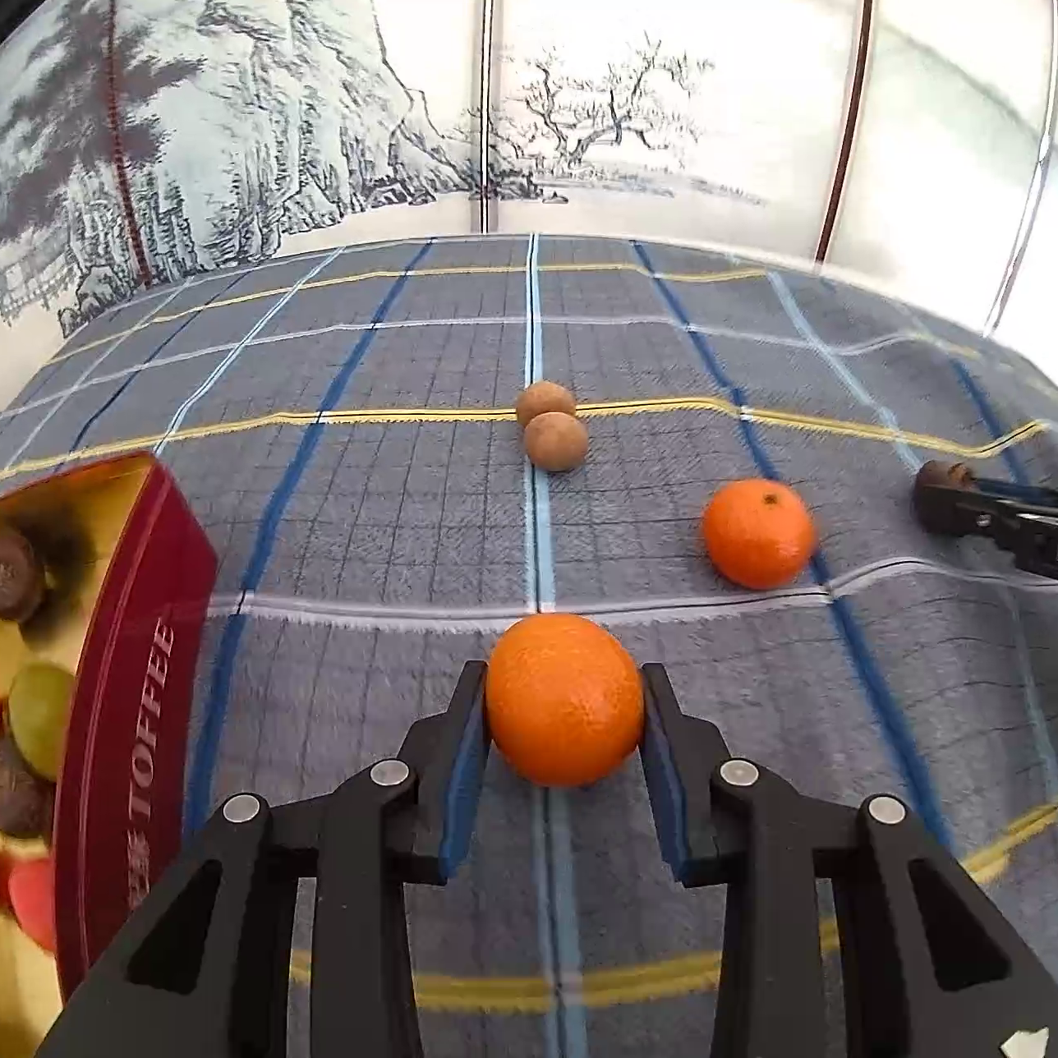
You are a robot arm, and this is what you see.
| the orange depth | 0.097 m |
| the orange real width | 0.034 m |
